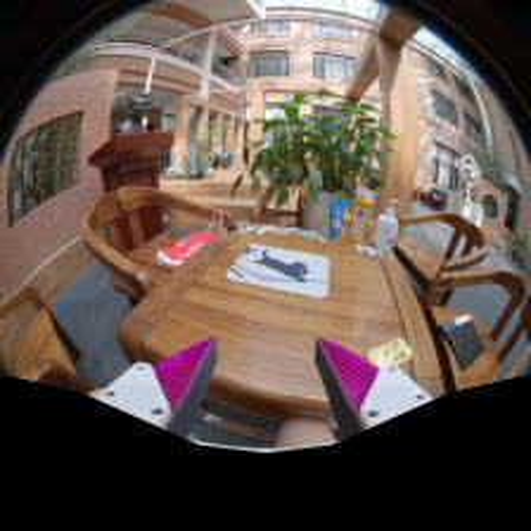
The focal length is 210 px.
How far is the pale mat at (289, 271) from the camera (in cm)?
57.9
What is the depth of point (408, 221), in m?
1.224
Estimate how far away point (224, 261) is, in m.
0.587
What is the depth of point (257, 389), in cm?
27.5
